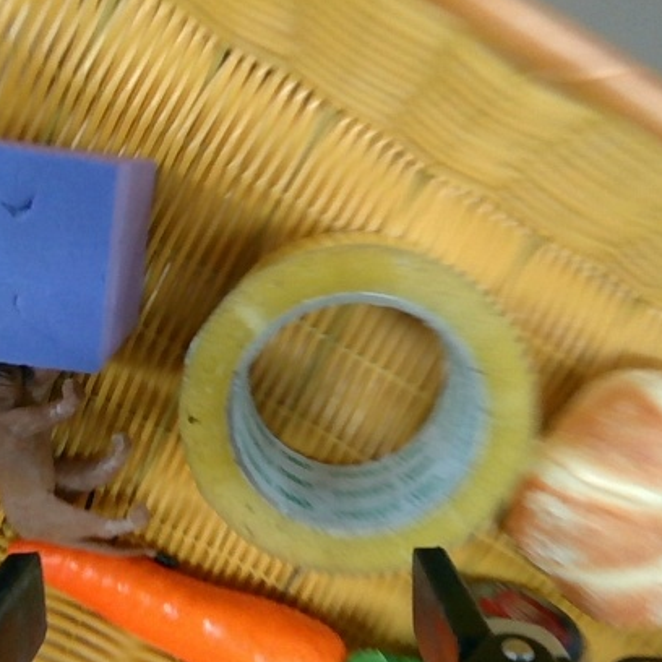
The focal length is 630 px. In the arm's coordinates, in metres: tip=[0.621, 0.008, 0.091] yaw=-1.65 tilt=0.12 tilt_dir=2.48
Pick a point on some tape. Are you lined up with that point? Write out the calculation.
Tape: pixel (356, 406)
Spot straight below the gripper: (243, 497)
Offset right in the image ≈ 0.039 m
Offset up in the image ≈ 0.015 m
Image right, in the arm's axes = (cos(yaw), sin(yaw)) = (cos(-1.65), sin(-1.65)) = (-0.079, -0.997)
Image up, in the arm's axes = (-sin(yaw), cos(yaw)) = (0.997, -0.079)
Move = offset right × image right + offset up × image up = 0.039 × (-0.079, -0.997) + 0.015 × (0.997, -0.079) = (0.012, -0.040) m
New position = tip + move = (0.621, 0.008) + (0.012, -0.040) = (0.633, -0.032) m
Distance to move = √(0.012² + (-0.040)²) = 0.042 m
Lined up (within 0.02 m)? 0.042 ≥ 0.02, so no
